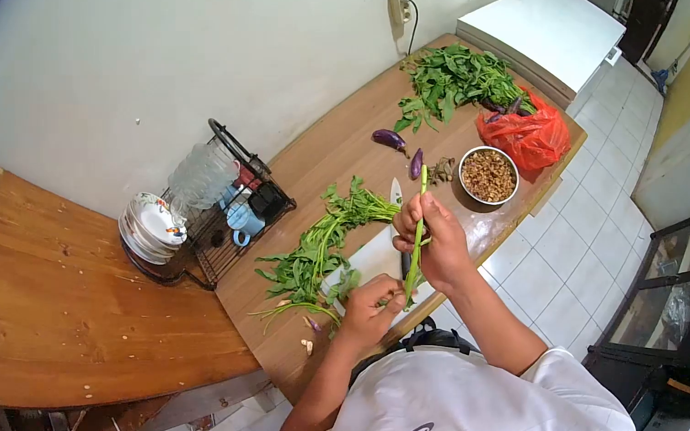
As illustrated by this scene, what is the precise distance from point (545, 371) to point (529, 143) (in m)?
0.661

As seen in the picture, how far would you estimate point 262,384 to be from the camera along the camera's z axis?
122.5 cm

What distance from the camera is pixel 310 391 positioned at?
15.15 inches

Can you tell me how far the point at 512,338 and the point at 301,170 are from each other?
31.59 inches

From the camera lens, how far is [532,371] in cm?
28.8

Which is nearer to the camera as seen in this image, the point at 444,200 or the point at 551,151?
the point at 551,151

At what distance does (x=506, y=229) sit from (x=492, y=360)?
48.9cm

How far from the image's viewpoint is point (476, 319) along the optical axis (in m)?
0.338

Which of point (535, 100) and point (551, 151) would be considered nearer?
point (551, 151)

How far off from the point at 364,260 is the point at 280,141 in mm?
506

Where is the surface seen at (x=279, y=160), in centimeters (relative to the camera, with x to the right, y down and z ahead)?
(-23.8, -19.9, 98.8)

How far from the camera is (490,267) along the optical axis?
1.357 metres

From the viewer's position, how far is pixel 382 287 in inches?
15.00

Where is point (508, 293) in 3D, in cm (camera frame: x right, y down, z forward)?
(88.2, 41.4, 129.0)

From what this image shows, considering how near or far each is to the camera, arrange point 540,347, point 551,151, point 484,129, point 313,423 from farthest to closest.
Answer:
point 484,129 → point 551,151 → point 313,423 → point 540,347

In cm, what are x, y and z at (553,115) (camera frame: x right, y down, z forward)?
(61.9, -31.6, 63.6)

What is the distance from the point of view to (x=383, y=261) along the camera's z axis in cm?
76.5

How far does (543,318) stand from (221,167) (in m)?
1.647

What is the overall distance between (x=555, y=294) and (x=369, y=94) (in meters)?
1.415

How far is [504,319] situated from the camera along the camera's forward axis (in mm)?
328

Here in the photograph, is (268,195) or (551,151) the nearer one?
(551,151)

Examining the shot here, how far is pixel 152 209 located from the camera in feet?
2.059

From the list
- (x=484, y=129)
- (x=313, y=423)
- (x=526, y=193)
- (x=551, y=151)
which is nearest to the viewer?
(x=313, y=423)
